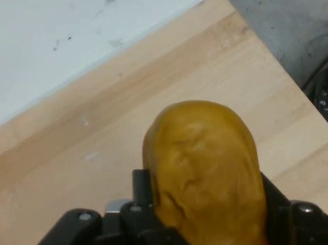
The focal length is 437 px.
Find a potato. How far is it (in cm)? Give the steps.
Location: (205, 175)
Endpoints: (153, 194), (261, 174)
Apparent size = √((261 - 153)² + (194 - 174)²) = 110 px
True size ≈ 3.9 cm
Depth = focal length · true size / apparent size = 437 · 3.9 / 110 = 15.5 cm
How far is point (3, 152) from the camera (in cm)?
32.7
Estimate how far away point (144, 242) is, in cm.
10.9
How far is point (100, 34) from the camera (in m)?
0.364
